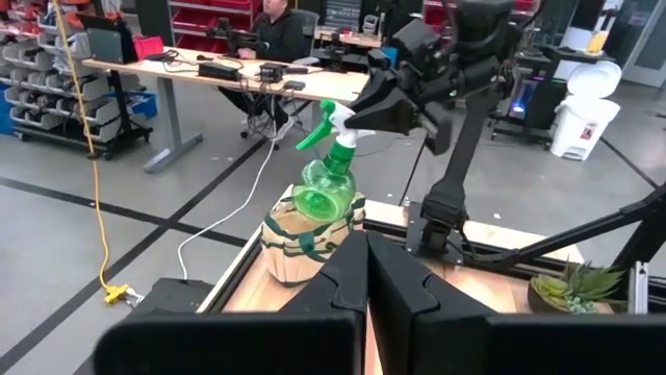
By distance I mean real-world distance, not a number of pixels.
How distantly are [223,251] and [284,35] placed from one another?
1.694 m

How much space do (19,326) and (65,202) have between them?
0.979 meters

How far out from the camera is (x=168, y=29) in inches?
127.82

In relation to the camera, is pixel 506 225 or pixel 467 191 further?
pixel 467 191

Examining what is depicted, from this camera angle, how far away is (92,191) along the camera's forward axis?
2.295m

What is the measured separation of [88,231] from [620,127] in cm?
585.2

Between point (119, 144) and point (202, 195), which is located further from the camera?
point (119, 144)

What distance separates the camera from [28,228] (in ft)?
6.351

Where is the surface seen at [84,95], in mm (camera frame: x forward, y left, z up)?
(2480, 1869, 711)

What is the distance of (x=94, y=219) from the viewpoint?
2057 mm

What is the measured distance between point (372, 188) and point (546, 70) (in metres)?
2.430

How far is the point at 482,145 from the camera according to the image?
11.974 ft

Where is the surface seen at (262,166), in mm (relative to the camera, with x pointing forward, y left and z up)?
(2803, 607, 205)

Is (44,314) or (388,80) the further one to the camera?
(44,314)

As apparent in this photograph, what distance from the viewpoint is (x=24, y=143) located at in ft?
9.053

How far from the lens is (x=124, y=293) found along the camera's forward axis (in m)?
1.586

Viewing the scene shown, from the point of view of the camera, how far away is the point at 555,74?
3.539 meters
